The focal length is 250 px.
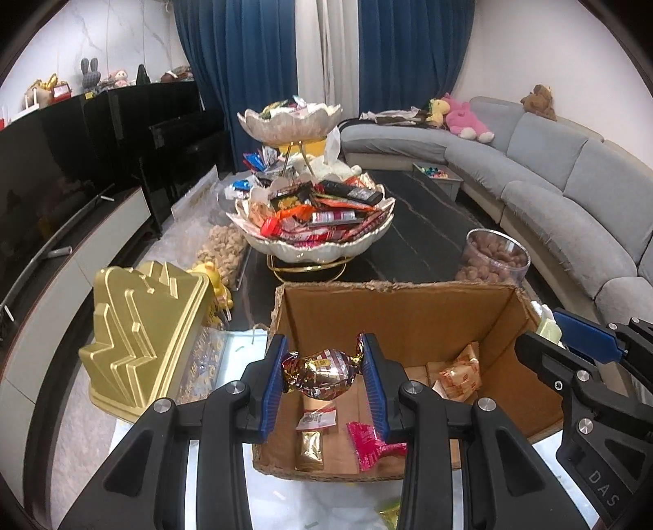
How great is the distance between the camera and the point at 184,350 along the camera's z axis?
223mm

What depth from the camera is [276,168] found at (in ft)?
2.307

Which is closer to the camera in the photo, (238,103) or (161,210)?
(161,210)

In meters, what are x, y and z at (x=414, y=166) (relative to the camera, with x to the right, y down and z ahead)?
(0.637, -0.777, 1.568)

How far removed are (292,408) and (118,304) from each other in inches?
7.71

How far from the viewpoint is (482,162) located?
1.109m

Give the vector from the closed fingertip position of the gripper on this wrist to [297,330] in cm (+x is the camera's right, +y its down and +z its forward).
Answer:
(-2.6, 1.8, 11.2)

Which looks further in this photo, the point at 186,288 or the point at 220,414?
the point at 186,288

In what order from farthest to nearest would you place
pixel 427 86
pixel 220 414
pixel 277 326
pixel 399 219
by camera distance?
1. pixel 427 86
2. pixel 399 219
3. pixel 277 326
4. pixel 220 414

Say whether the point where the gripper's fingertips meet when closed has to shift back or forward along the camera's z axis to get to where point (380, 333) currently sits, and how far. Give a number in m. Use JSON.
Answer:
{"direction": "forward", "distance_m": 0.111}

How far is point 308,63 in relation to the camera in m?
1.646

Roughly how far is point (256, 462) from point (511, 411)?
0.796 ft

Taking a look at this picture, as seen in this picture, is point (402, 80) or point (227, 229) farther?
point (402, 80)

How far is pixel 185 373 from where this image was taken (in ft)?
0.727

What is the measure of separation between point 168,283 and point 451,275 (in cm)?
45.7

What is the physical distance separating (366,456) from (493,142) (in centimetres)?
230.9

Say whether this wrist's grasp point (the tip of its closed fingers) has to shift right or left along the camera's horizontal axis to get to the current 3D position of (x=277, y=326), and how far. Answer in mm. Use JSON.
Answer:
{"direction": "left", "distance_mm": 34}

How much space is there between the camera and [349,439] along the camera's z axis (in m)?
0.228

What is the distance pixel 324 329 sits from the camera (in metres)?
0.240

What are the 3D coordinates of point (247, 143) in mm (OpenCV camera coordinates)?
(-739, -1295, 2104)

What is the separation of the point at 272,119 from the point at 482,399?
41.4 cm

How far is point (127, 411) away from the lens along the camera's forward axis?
15.6 cm

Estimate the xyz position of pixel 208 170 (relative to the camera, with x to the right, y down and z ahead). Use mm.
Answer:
(-908, -843, 1702)

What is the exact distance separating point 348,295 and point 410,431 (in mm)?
149

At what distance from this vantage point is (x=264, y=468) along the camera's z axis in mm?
102

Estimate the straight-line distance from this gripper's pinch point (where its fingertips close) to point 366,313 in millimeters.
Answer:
99

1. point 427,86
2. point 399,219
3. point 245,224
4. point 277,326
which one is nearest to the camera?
point 277,326
